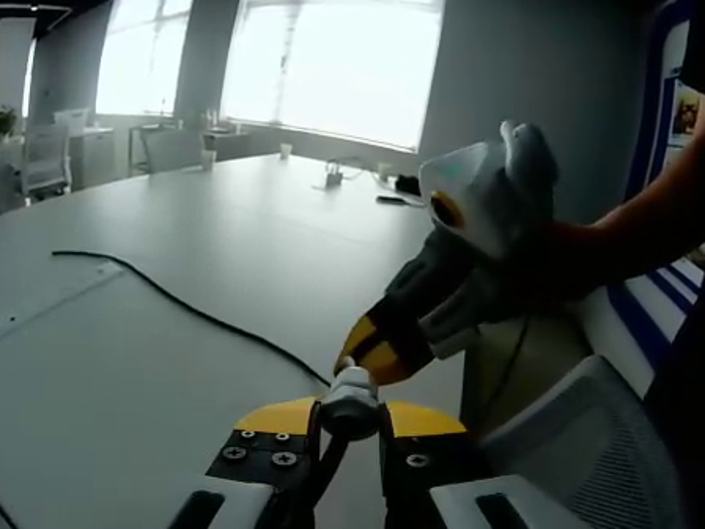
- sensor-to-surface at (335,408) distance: 107 millimetres.
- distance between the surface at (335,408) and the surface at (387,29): 2731 millimetres.
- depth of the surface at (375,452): 299 millimetres.
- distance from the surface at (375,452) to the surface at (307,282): 351 millimetres.
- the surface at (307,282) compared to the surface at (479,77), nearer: The surface at (307,282).
